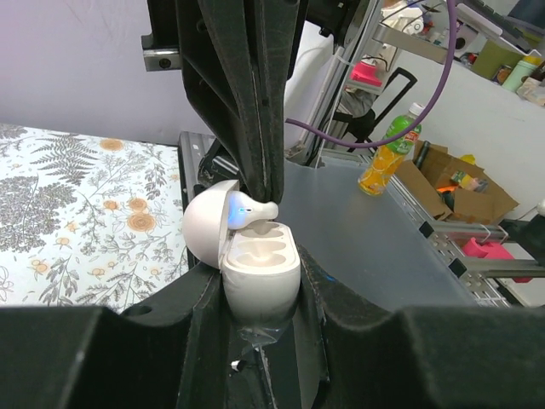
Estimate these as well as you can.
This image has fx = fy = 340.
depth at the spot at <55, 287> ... 38.1 cm.
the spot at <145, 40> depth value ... 16.7 cm.
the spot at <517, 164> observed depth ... 196.7 cm.
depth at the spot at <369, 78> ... 144.5 cm.
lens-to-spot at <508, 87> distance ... 200.9 cm.
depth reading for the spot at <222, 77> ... 14.8 cm.
